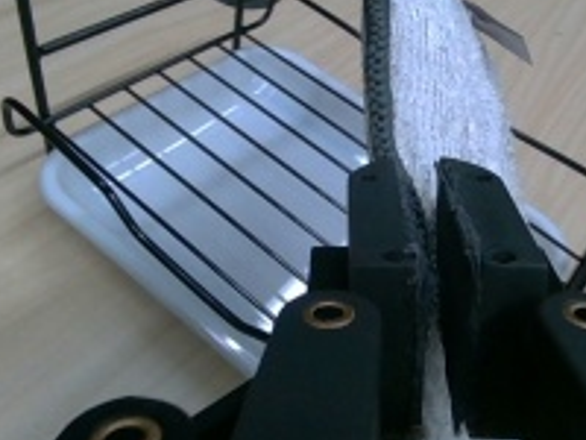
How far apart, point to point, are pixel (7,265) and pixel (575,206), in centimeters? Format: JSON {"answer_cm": 25.9}
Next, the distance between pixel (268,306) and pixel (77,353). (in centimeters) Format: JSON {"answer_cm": 6.7}
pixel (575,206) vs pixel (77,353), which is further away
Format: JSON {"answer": "pixel (575,206)"}
